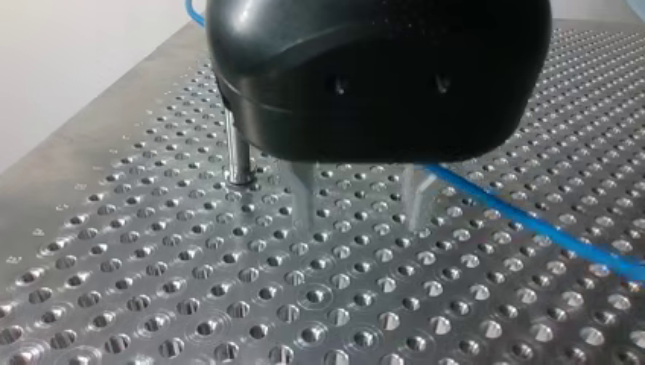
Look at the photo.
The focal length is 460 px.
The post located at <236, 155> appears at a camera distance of 25.4 cm.
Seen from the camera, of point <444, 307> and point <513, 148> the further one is point <513, 148>.
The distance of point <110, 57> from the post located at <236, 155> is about 111.4 cm.
